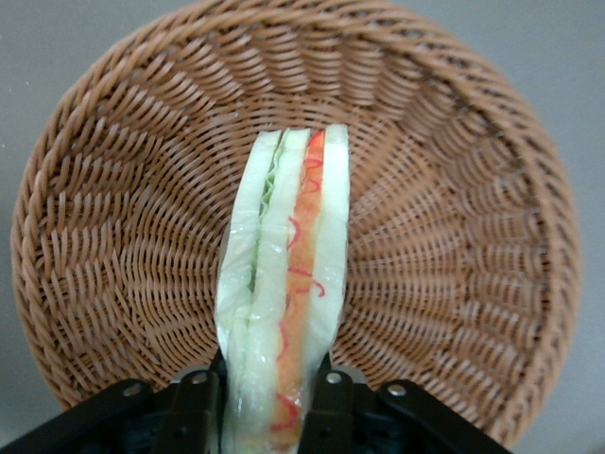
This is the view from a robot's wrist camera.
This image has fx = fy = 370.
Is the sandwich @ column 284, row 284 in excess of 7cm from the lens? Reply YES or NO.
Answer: YES
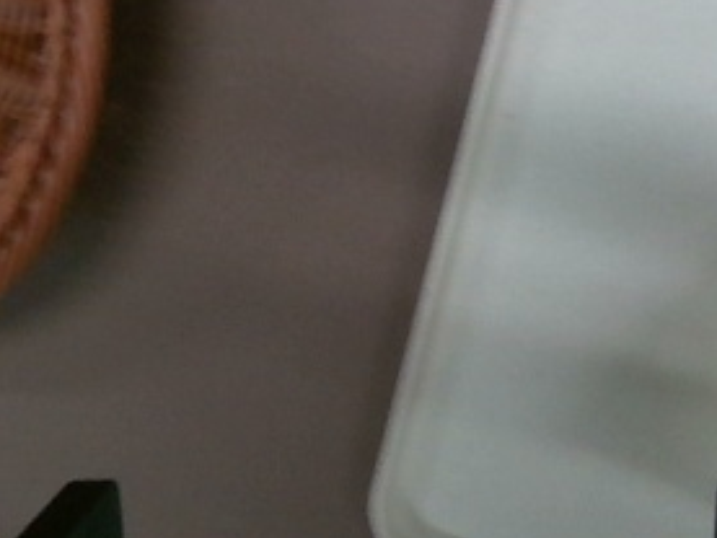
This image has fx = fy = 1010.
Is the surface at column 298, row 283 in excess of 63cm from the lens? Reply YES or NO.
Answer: NO
